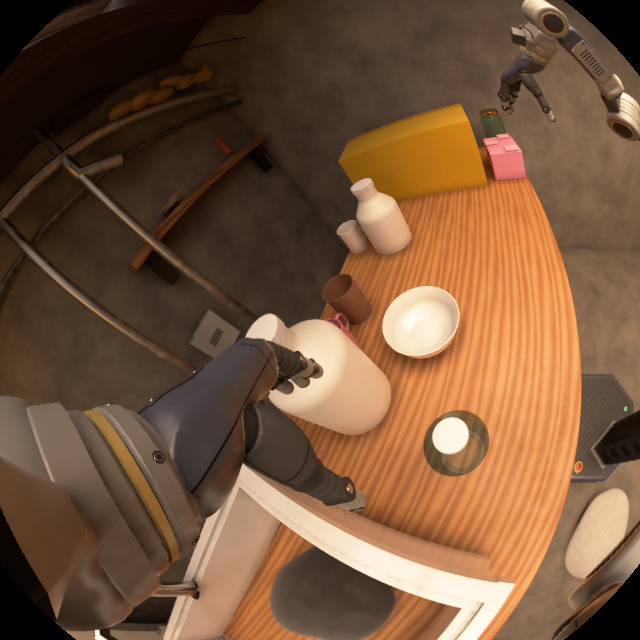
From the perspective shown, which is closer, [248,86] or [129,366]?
[129,366]

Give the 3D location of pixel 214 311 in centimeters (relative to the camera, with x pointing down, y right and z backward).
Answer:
(-5.0, -61.6, -132.5)

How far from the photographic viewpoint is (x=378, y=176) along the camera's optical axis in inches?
35.48

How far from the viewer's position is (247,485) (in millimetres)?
387

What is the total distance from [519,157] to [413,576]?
3.890 ft

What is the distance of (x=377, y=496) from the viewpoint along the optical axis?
41.7cm

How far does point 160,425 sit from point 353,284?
0.61 meters

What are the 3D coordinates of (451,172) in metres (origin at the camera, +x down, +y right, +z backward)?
(-0.582, 0.519, -0.735)

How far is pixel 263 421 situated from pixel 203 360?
4.466ft

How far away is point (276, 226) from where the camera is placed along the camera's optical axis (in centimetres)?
165.0

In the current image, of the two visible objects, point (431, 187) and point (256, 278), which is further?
point (256, 278)

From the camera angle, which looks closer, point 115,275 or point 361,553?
point 361,553

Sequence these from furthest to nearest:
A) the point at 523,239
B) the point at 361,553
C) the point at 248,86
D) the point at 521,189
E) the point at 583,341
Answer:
the point at 248,86 > the point at 583,341 > the point at 521,189 > the point at 523,239 > the point at 361,553

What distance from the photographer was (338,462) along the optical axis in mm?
516

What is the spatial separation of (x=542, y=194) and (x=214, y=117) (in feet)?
7.40

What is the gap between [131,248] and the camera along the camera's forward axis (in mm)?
935

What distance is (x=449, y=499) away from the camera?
1.089 ft

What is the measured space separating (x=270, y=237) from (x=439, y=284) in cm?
129.5

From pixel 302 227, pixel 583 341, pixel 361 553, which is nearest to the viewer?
pixel 361 553

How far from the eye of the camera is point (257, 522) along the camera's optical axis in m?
0.43

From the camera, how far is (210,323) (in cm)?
126.8

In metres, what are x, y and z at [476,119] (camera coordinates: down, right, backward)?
(-1.101, 0.860, -0.803)

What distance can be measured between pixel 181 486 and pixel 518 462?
20.78 inches
